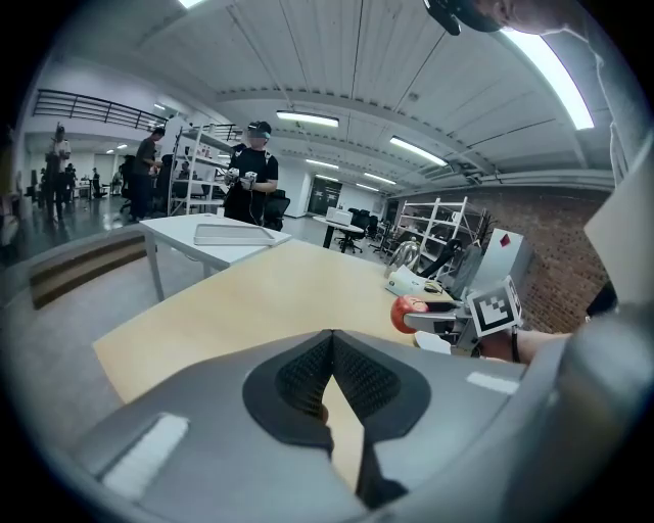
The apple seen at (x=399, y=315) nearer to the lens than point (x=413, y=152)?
Yes

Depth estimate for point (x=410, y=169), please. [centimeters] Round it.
374 cm

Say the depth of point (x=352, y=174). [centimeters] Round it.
484 cm

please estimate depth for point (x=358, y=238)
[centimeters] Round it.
413 cm

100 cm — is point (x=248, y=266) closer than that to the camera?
Yes

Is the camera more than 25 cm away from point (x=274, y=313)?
Yes

